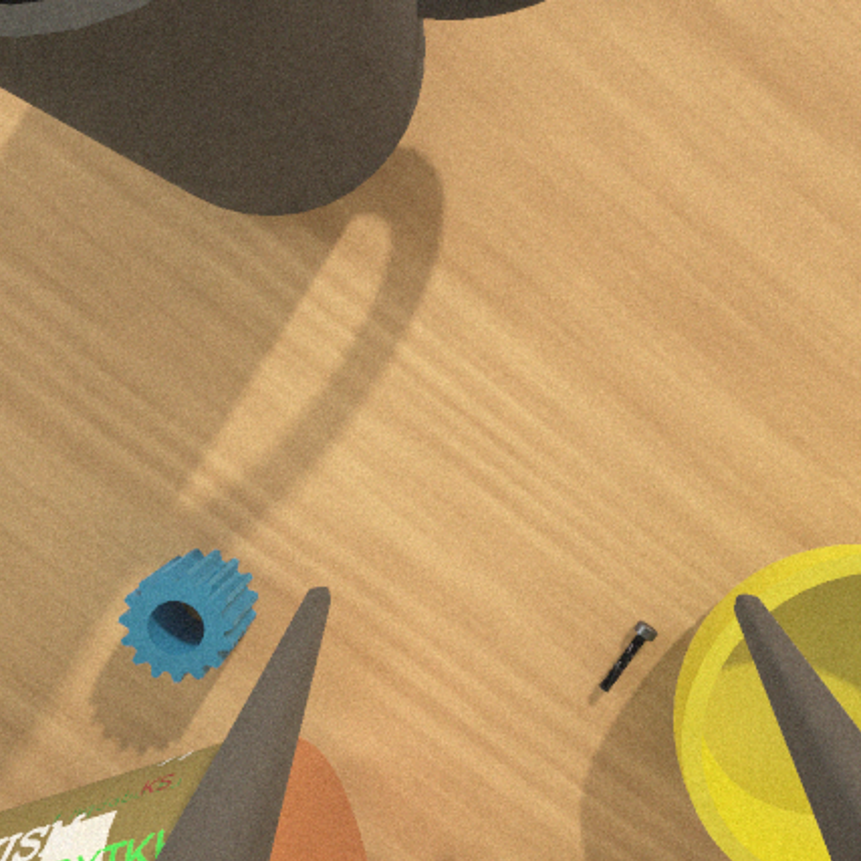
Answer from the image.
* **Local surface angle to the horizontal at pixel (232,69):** 90 deg
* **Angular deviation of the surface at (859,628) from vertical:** 90 deg
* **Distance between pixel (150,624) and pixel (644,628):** 11.8 centimetres
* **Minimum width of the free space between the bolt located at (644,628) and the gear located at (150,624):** 8.9 centimetres
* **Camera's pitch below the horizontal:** 84 deg
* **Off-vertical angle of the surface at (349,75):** 0 deg
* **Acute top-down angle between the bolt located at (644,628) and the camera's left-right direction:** 57 deg
